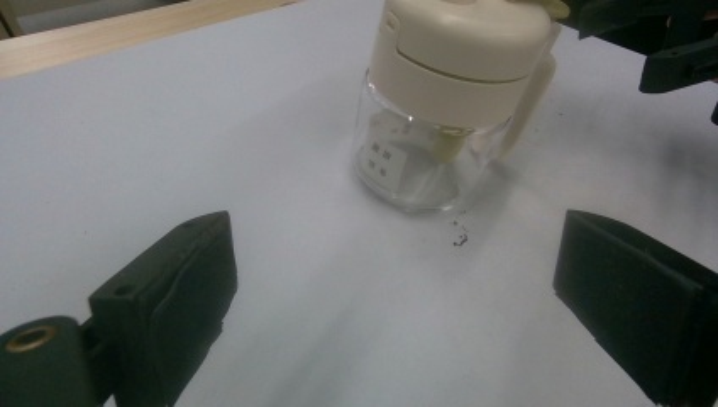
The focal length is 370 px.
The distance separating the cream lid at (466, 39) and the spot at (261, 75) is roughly 20.5 cm.
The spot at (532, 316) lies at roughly 19.4 cm from the camera.
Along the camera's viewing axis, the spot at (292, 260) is 19.6 cm out.
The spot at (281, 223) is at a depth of 21.1 cm.
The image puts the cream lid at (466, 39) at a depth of 14.9 cm.
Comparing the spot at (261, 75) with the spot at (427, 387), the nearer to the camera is the spot at (427, 387).
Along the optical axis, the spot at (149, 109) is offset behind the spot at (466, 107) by 9.1 cm.
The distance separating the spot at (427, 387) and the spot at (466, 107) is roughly 12.7 cm.
